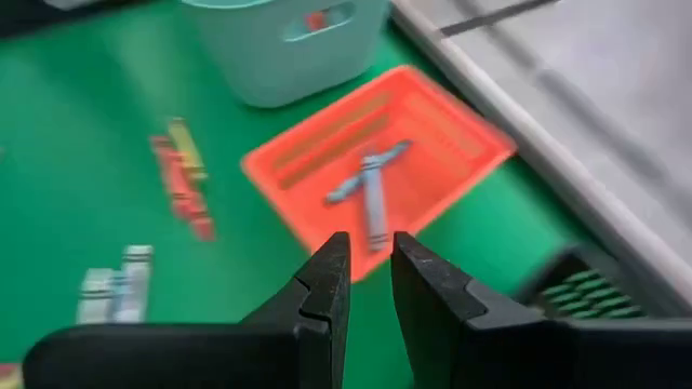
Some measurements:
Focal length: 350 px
sideways alignment to the orange tray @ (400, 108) ... Right: 3.8 cm
the orange tray forward distance from tips along the gripper's axis ... 21.5 cm
